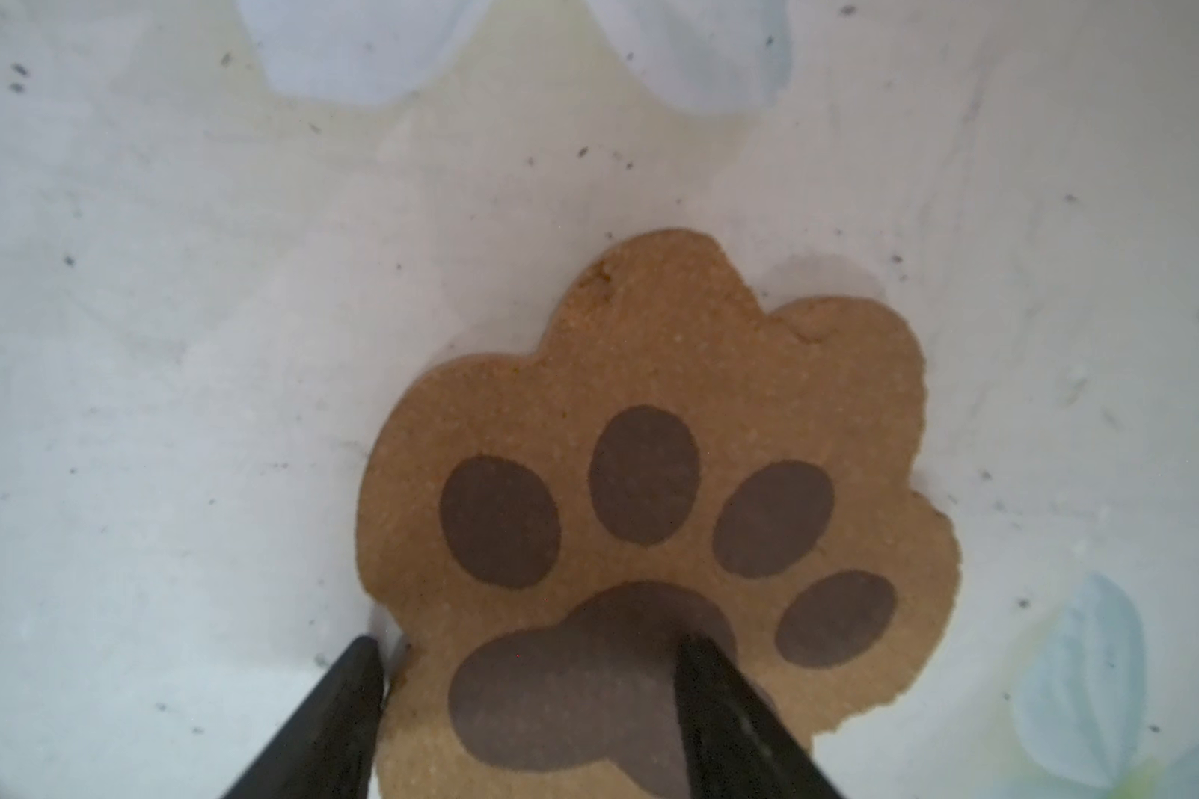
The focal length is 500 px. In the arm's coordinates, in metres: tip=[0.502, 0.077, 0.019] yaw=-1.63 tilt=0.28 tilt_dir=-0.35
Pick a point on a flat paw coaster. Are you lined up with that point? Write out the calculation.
Flat paw coaster: at (651, 367)
Where the gripper would land: (523, 656)
Gap right in the image ≈ 0.022 m
Gap up in the image ≈ 0.052 m
Image right, in the arm's axes = (cos(yaw), sin(yaw)) = (cos(-1.63), sin(-1.63)) = (-0.059, -0.998)
Image up, in the arm's axes = (-sin(yaw), cos(yaw)) = (0.998, -0.059)
Move = gap right × image right + gap up × image up = 0.022 × (-0.059, -0.998) + 0.052 × (0.998, -0.059) = (0.051, -0.025) m
Goal = tip + move = (0.502, 0.077) + (0.051, -0.025) = (0.553, 0.052) m
Distance to move = √(0.051² + (-0.025)²) = 0.057 m
Lined up (within 0.02 m)? 0.057 ≥ 0.02, so no
